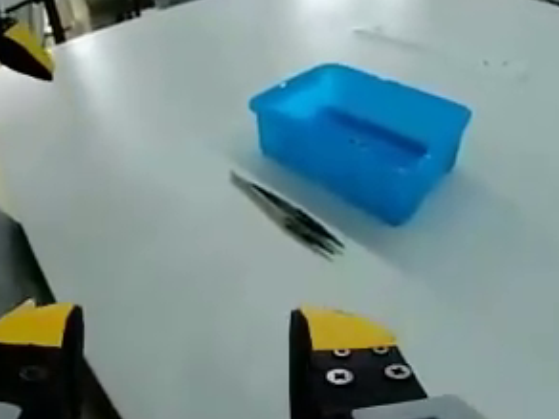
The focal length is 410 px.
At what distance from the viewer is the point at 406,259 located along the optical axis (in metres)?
0.28

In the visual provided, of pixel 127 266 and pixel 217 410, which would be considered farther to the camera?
pixel 127 266

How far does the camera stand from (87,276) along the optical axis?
265 mm

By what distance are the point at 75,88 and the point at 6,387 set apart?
1.811 feet

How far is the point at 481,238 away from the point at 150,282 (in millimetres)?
242

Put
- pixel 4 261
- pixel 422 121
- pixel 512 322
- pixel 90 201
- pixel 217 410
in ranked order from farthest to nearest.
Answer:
1. pixel 422 121
2. pixel 90 201
3. pixel 4 261
4. pixel 512 322
5. pixel 217 410

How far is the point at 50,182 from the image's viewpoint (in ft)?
1.14

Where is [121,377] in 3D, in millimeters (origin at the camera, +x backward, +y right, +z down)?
(-210, -85, 102)

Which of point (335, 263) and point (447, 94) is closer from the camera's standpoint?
point (335, 263)

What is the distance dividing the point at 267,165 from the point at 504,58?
17.26 inches

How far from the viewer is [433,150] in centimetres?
27.7

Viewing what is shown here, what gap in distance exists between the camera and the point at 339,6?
74.2cm

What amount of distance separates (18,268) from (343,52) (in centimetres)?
49.7

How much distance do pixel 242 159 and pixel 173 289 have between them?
0.499 feet

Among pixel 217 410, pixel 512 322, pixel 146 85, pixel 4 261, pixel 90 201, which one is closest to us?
pixel 217 410

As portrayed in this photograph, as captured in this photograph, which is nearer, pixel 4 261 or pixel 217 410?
pixel 217 410

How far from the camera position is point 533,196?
310 millimetres

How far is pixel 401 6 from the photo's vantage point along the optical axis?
73.1cm

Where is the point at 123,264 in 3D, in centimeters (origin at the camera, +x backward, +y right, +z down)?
(-27.6, -11.0, 4.3)

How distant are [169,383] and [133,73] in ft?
1.53

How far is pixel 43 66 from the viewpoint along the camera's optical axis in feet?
0.71

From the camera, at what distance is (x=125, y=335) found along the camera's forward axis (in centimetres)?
23.3

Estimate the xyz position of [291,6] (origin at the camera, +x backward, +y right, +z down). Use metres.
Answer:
(-0.759, 0.039, -0.409)
